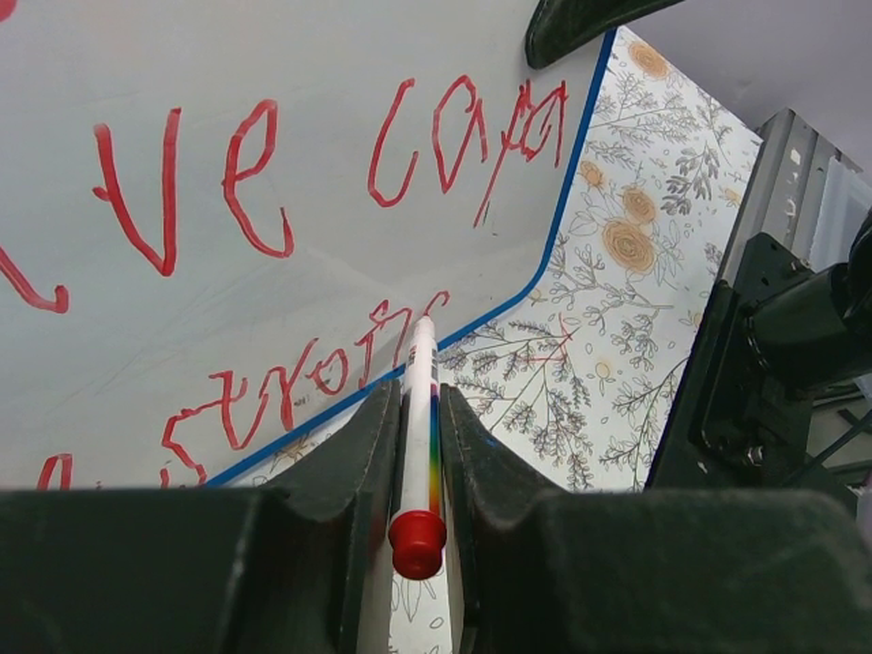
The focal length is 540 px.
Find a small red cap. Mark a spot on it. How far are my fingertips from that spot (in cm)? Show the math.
Where the fingertips would meet: at (420, 396), depth ≈ 14.9 cm
Small red cap: at (416, 532), depth ≈ 9.2 cm
Ahead = object depth − fingertip depth = 9.2 − 14.9 = -5.7 cm
Right of the fingertips ≈ 0.0 cm
Down from the fingertips ≈ 1.7 cm
Total distance = √(ahead² + right² + down²) = √((-5.7)² + 0.0² + 1.7²) = 5.9 cm
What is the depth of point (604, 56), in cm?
19.3
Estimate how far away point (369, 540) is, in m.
0.064
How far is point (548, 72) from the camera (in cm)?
17.6
